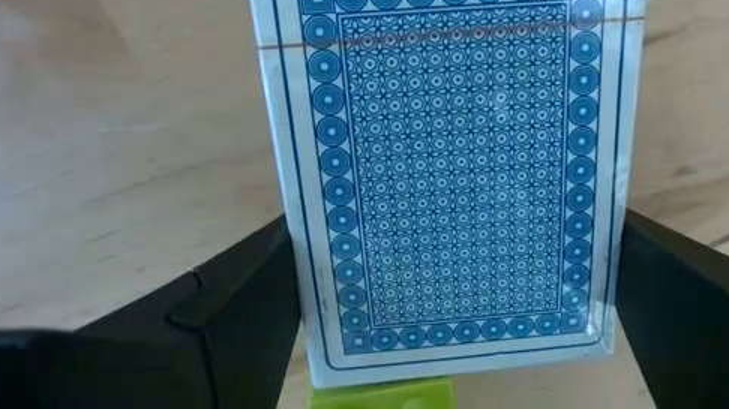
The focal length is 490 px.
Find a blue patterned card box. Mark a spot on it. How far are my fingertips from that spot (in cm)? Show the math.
Where the fingertips would meet: pixel (458, 228), depth ≈ 11.0 cm
Blue patterned card box: pixel (450, 57), depth ≈ 7.6 cm
Ahead = object depth - fingertip depth = 7.6 - 11.0 = -3.4 cm
Right of the fingertips ≈ -0.4 cm
Down from the fingertips ≈ -3.3 cm
Distance = √(ahead² + right² + down²) = √((-3.4)² + (-0.4)² + (-3.3)²) = 4.8 cm
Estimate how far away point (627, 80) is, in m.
0.079
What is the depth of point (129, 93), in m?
0.094
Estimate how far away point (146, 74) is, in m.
0.093
